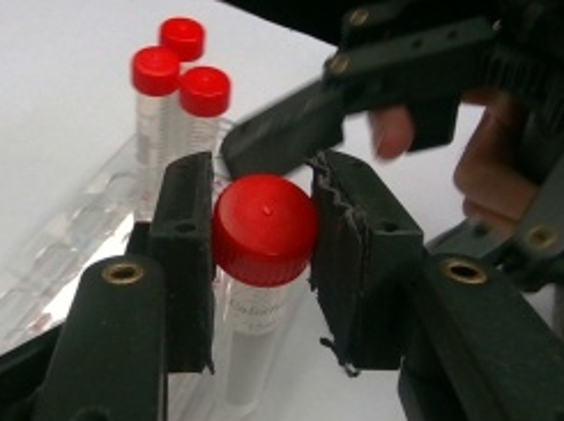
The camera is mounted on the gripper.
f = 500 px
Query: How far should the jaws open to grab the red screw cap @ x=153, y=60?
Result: 1.9 centimeters
